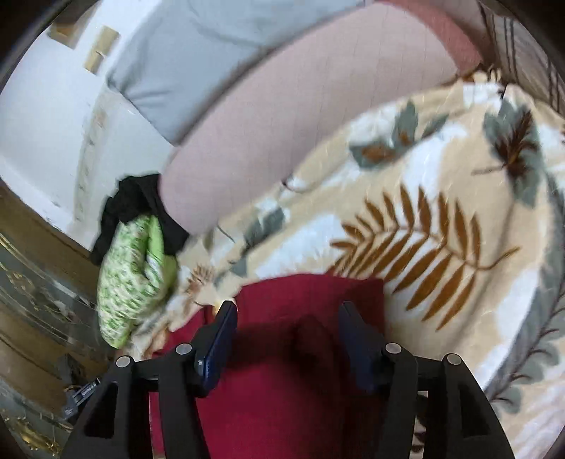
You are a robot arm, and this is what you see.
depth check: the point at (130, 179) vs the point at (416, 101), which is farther point at (130, 179)
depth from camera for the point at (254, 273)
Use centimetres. 27.7
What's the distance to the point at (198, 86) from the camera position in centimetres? 32.3
